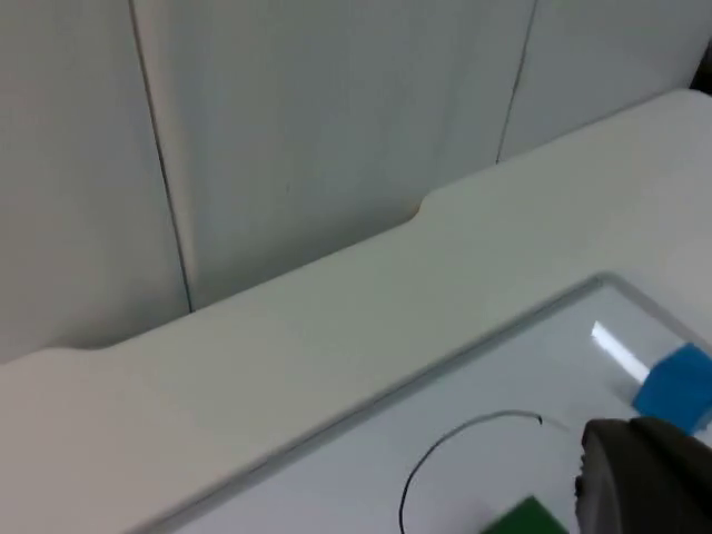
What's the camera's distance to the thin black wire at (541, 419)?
55.2 centimetres.

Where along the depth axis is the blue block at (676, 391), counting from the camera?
52.2 centimetres.

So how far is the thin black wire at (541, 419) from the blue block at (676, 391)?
10.3 centimetres.

